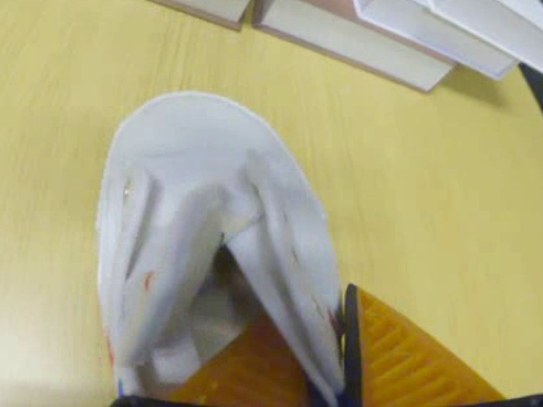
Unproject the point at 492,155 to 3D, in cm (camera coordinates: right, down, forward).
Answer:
(18.4, -4.2, 32.2)

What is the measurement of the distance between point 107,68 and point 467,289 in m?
0.259

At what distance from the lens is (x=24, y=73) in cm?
18.9

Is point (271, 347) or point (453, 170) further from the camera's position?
point (453, 170)

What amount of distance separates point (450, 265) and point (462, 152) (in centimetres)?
11.3

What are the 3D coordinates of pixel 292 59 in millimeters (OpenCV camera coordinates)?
(12, -111, 274)

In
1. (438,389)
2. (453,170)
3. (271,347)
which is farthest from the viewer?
(453,170)

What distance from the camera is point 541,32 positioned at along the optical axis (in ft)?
0.897

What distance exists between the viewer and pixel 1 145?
0.172m

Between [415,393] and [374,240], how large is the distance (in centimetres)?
15.1

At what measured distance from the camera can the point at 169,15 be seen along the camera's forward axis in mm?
243

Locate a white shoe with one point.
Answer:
[208,220]

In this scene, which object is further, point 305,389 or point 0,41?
point 0,41

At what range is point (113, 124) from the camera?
0.661 feet

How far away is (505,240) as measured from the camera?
28.0cm

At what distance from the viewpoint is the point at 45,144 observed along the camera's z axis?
18.3 centimetres

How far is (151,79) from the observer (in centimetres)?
22.0

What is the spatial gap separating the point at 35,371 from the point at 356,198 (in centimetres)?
19.8
